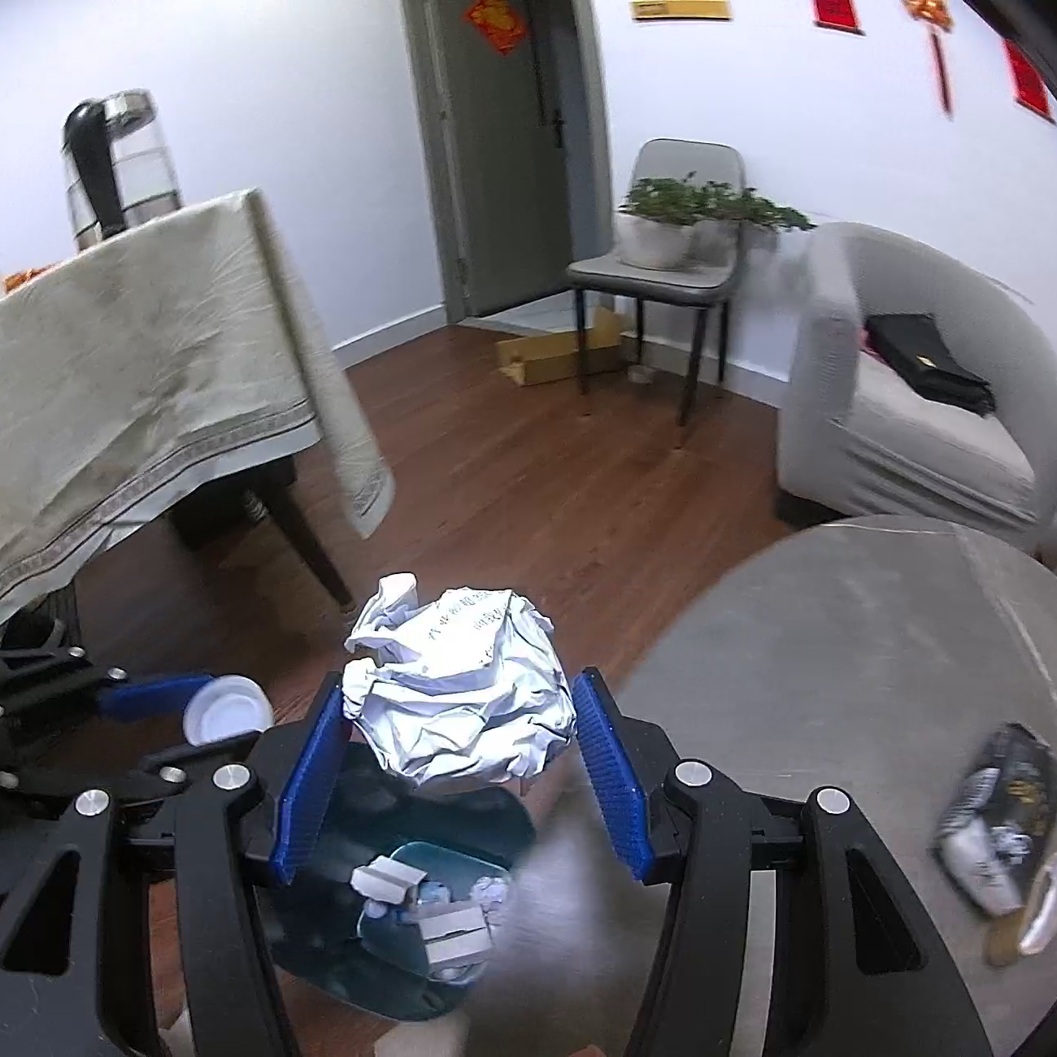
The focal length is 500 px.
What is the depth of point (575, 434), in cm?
130.8
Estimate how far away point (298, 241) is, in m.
1.53
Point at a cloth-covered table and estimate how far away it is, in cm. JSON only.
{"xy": [81, 390], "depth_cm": 34.2}
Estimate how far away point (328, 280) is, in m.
1.70
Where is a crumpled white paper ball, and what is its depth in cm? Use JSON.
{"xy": [463, 698], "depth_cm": 10.4}
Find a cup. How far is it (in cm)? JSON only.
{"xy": [227, 707], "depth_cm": 21.0}
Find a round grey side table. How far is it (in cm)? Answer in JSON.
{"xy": [869, 650], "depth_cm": 16.2}
